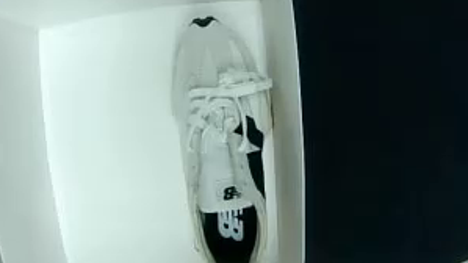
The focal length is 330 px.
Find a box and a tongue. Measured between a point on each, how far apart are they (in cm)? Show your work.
Box: at (72, 44), depth ≈ 38.6 cm
Tongue: at (219, 190), depth ≈ 31.1 cm
Gap across the image ≈ 26.0 cm
Depth gap = 38.6 − 31.1 = 7.5 cm
Distance = √(gap across the image² + depth gap²) = √(26.0² + 7.5²) = 27.1 cm
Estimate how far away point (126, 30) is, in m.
0.385
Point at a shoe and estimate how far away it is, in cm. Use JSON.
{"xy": [223, 111], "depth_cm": 32.4}
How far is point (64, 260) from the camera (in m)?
0.419
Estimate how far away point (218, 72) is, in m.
0.328
